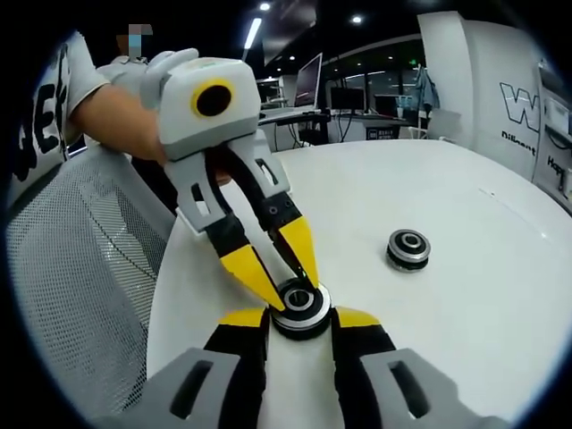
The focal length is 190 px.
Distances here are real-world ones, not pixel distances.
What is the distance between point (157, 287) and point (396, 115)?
2.991 meters

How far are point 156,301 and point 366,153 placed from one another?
0.538 meters

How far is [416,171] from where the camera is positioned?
1.123 feet

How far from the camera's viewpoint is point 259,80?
404.7 centimetres

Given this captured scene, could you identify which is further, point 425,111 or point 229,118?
point 425,111

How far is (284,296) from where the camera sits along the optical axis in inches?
4.65

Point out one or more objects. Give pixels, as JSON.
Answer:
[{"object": "black rubber ring", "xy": [301, 307]}]

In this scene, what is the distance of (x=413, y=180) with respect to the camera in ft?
0.996

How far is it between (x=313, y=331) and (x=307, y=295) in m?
0.024

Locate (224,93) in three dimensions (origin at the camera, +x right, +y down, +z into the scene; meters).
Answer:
(-0.042, -0.078, 0.091)

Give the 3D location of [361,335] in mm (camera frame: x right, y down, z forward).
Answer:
(32, 55, 75)

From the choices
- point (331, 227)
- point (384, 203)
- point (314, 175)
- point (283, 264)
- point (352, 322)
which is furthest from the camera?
point (314, 175)

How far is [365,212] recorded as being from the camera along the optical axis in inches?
8.93

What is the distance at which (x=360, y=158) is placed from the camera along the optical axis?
42.6 centimetres

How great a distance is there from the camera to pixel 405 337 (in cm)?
9.3

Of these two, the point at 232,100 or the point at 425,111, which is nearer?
the point at 232,100

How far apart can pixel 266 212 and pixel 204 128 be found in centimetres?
7.1

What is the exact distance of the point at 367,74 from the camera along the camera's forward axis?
3013 mm
